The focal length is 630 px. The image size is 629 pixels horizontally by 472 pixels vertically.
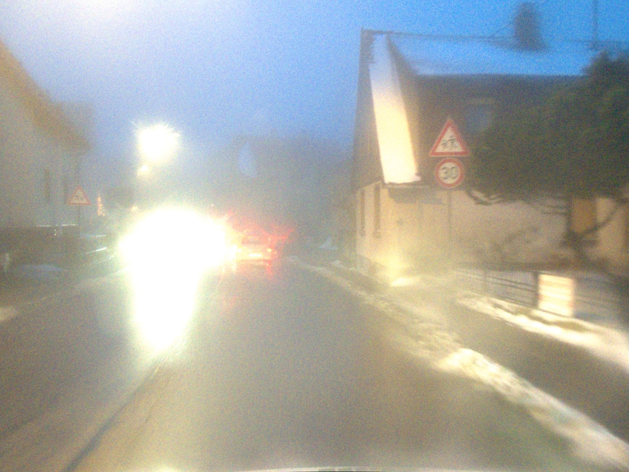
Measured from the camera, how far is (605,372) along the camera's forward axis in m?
6.47

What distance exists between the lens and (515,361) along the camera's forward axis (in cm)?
693

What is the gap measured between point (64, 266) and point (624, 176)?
19095mm

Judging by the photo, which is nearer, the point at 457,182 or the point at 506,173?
the point at 506,173

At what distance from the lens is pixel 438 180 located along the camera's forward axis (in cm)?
1306

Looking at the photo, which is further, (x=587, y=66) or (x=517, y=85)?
(x=517, y=85)

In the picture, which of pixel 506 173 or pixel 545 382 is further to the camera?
pixel 506 173

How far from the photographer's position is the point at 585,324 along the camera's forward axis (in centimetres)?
802

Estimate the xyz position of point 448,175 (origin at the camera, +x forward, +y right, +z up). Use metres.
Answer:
(13.09, 2.79, 1.19)

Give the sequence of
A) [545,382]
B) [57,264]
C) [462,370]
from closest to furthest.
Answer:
[545,382], [462,370], [57,264]

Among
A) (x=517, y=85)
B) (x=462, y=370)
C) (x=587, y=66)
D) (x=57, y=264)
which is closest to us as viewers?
(x=462, y=370)

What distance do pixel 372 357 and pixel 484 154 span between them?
199 inches

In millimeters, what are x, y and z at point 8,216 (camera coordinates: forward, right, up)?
(22770, -10790, 674)

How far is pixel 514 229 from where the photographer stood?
16517 mm

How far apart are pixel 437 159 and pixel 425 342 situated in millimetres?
5481

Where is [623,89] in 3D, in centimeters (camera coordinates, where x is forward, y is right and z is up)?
(930, 461, 209)

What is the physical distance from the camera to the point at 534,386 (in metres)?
6.08

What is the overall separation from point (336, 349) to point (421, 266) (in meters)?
8.65

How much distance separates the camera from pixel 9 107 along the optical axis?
2275 centimetres

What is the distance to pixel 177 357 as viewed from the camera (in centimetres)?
794

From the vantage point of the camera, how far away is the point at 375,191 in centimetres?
1888

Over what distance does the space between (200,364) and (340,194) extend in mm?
18696

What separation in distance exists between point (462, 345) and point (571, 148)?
12.4 ft
